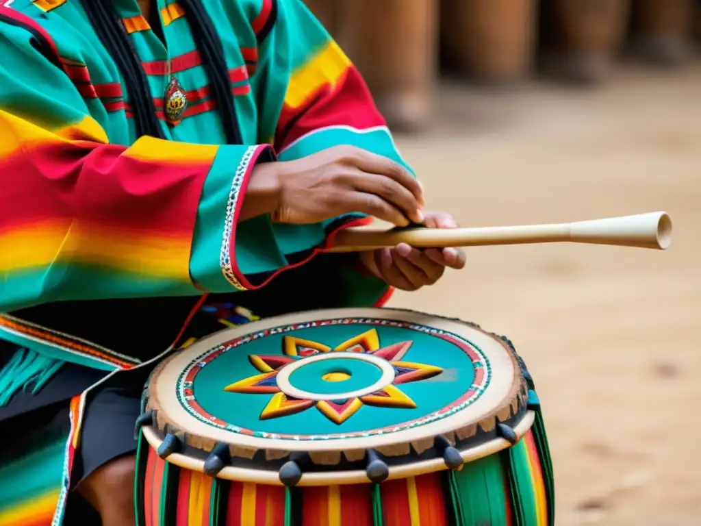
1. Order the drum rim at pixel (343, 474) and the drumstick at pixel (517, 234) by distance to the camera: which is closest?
That's the drum rim.
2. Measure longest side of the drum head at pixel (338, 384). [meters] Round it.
Probably 0.39 m.
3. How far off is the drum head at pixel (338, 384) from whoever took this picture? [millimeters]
That's 1560 mm.
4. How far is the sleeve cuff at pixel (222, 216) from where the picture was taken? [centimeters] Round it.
That's 161 cm.
